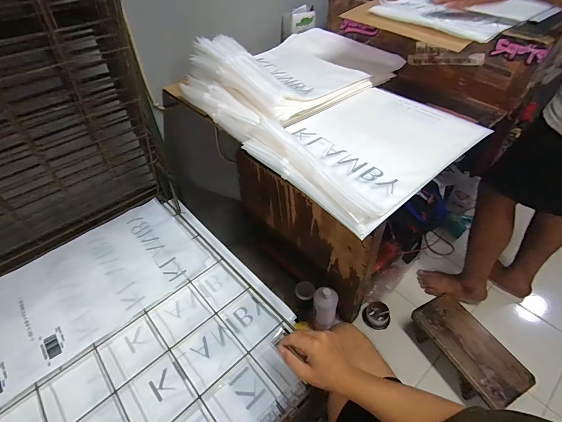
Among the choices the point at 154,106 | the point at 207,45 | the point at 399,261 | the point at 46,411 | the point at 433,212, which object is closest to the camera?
the point at 46,411

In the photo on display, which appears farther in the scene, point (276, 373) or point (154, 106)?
point (154, 106)

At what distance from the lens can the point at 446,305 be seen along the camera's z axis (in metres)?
1.101

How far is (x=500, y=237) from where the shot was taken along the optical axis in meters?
1.072

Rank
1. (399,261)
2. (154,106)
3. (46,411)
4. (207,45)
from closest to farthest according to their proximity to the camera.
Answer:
(46,411)
(207,45)
(154,106)
(399,261)

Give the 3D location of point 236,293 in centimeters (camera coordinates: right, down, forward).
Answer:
(-9.7, 18.0, 67.2)

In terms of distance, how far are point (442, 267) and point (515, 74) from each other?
3.023 feet

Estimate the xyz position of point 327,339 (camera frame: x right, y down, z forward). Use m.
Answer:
(0.074, 0.206, 0.497)

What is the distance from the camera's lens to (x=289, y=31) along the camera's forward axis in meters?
1.047

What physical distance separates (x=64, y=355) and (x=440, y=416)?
0.640 metres

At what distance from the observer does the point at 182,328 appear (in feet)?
2.058

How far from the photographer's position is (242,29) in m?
1.060

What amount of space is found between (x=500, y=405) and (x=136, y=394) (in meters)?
1.000

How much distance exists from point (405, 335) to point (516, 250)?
53.0 cm

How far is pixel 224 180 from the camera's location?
1442mm

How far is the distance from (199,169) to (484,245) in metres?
1.174

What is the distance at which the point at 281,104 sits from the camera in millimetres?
666

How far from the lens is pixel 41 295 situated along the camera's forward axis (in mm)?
659

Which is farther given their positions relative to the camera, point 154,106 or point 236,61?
point 154,106

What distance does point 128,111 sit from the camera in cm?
70.7

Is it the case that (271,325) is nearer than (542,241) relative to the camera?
Yes

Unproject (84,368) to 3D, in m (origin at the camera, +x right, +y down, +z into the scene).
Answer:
(-0.363, 0.290, 0.570)

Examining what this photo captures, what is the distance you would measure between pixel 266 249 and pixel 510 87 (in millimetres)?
1112
